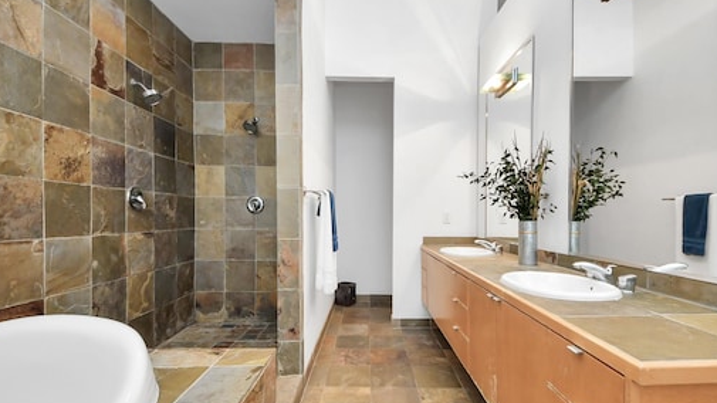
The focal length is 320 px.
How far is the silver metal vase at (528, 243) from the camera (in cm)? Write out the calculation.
Edge pixels: (528, 220), (527, 266)
Physical size ≈ 25.7 cm
Size in the image = √((528 - 527)² + (266 - 220)²) = 46 px
Depth = focal length × physical size / size in the image = 320 × 25.7 / 46 = 178.8 cm
